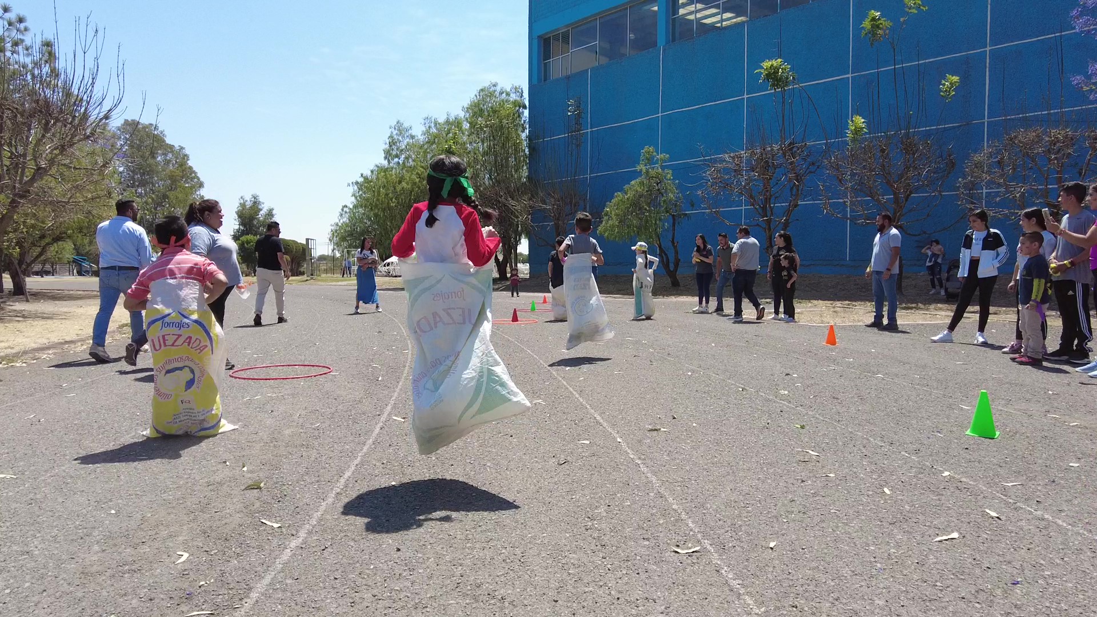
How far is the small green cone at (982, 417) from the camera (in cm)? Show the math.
Edges: (983, 389), (983, 438)
Physical size ≈ 36.4 cm
Size in pixels = 438 - 389 = 49 px
Focal length ≈ 770 px
Distance = focal length * physical size / size in pixels = 770 * 36.4 / 49 = 572.0 cm
